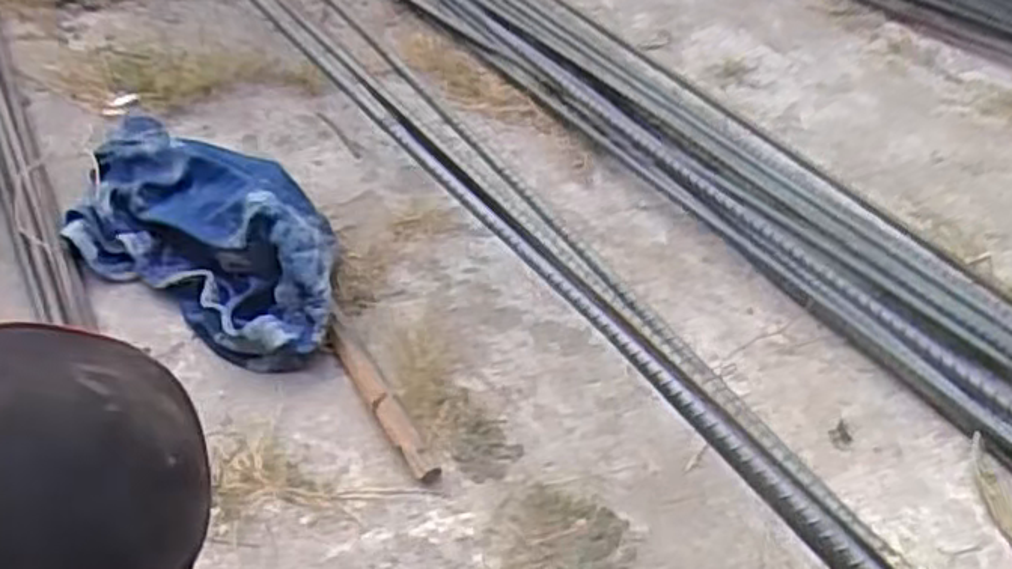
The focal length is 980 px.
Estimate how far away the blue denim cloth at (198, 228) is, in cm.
89.9
